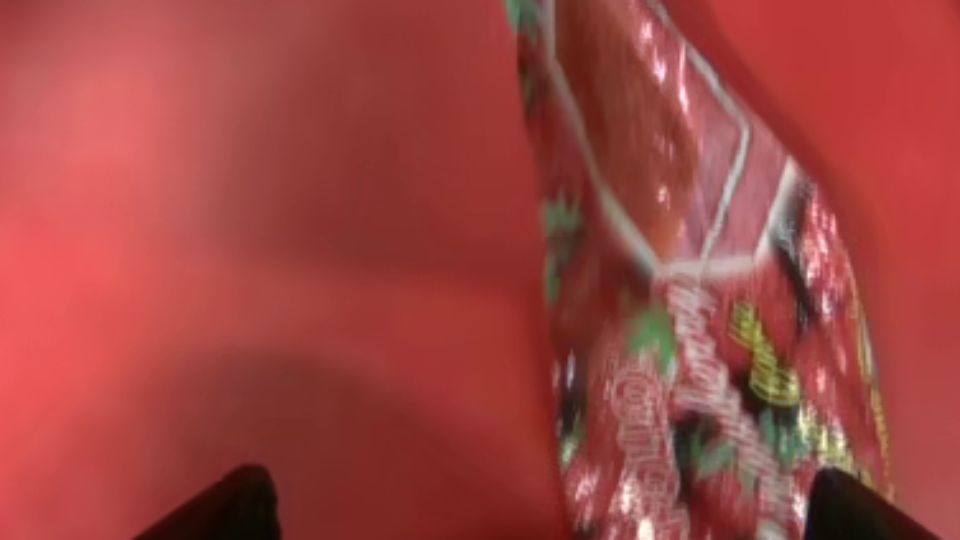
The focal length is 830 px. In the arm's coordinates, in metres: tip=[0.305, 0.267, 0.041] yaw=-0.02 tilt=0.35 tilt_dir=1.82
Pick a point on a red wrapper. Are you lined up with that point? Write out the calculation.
Red wrapper: pixel (719, 398)
Where the gripper would land: (566, 383)
Offset right in the picture ≈ 0.025 m
Offset up in the picture ≈ 0.000 m
Picture right, in the arm's axes = (cos(yaw), sin(yaw)) = (cos(-0.02), sin(-0.02)) = (1.000, -0.020)
Picture up, in the arm's axes = (-sin(yaw), cos(yaw)) = (0.020, 1.000)
Move = offset right * picture right + offset up * picture up = 0.025 * (1.000, -0.020) + 0.000 * (0.020, 1.000) = (0.025, -0.001) m
Target = tip + move = (0.305, 0.267) + (0.025, -0.001) = (0.330, 0.266) m
Distance to move = sqrt(0.025^2 + (-0.001)^2) = 0.025 m
Lined up (within 0.02 m)? 0.025 >= 0.02, so no
